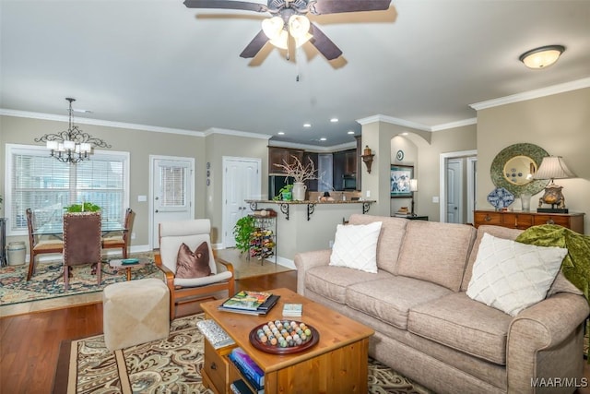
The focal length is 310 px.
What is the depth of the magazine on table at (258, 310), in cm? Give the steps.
Endpoints: (219, 308), (278, 301)
Actual span ≈ 37.7 cm
Span in pixels = sqrt((278 - 219)^2 + (308 - 301)^2) = 59 px
Depth = focal length * actual span / span in pixels = 310 * 37.7 / 59 = 198.1 cm
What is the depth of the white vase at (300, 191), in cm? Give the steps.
Endpoints: (299, 181), (299, 201)
Actual span ≈ 31.2 cm
Span in pixels = 201 - 181 = 20 px
Depth = focal length * actual span / span in pixels = 310 * 31.2 / 20 = 483.6 cm
